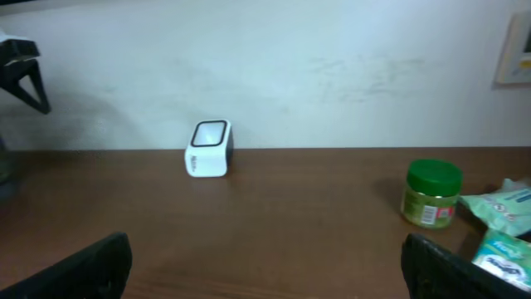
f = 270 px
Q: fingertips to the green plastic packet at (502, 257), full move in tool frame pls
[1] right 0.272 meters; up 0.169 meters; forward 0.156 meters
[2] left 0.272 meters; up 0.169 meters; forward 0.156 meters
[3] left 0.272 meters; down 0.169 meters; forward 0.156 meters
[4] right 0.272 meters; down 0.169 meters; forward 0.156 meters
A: 4
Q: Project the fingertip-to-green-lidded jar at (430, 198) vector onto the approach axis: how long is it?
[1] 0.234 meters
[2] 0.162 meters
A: 1
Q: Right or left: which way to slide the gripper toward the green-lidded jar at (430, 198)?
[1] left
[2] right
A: 2
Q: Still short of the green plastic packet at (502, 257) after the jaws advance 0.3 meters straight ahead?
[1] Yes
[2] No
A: 2
